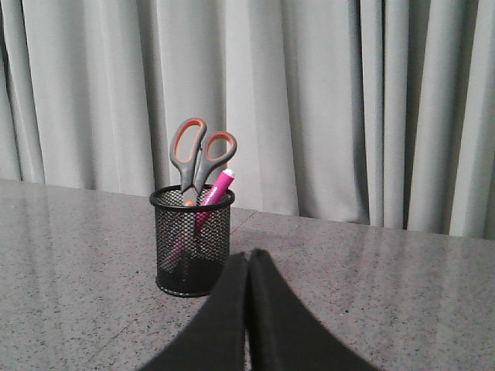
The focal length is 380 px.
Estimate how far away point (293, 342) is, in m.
0.07
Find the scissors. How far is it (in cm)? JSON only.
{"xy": [193, 178], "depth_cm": 44.1}
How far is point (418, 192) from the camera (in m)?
0.58
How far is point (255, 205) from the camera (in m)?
0.66
